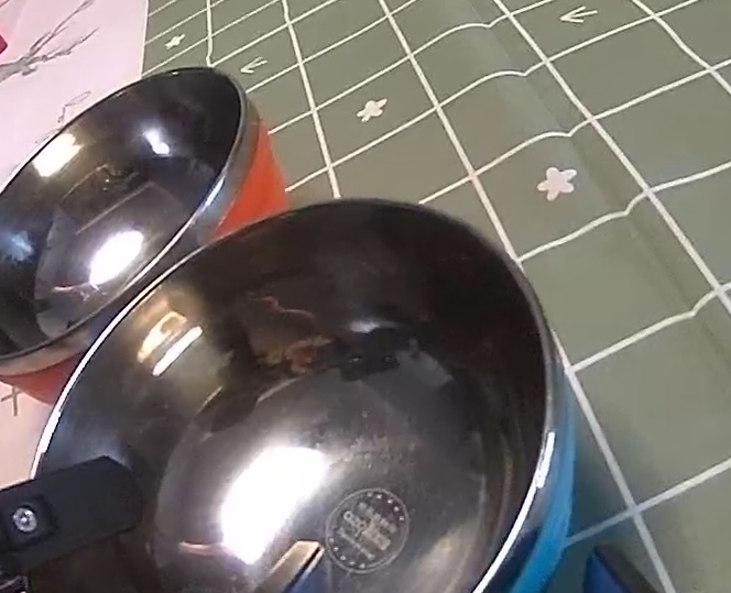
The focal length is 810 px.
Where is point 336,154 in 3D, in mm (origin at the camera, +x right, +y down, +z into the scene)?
(-13, -59, 340)

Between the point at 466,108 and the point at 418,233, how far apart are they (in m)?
0.16

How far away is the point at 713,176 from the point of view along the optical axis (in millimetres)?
247

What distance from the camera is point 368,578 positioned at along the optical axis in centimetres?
17.2

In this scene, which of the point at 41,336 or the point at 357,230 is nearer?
the point at 357,230

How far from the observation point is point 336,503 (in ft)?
0.61

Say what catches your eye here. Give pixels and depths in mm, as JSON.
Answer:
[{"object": "orange bowl", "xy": [262, 177], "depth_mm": 246}]

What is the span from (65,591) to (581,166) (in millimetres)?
209

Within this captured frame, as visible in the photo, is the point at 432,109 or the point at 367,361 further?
the point at 432,109

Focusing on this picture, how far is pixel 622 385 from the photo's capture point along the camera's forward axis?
0.22 meters

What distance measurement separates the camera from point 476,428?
0.17 metres

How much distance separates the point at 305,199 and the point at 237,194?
0.10 meters

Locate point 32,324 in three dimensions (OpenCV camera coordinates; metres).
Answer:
(-0.120, 0.008, 0.280)

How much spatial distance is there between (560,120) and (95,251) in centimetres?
17.9

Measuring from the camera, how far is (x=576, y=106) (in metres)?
0.30

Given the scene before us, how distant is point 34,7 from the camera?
2.401ft

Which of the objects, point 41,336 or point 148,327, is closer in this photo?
point 148,327

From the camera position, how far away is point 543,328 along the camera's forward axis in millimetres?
140
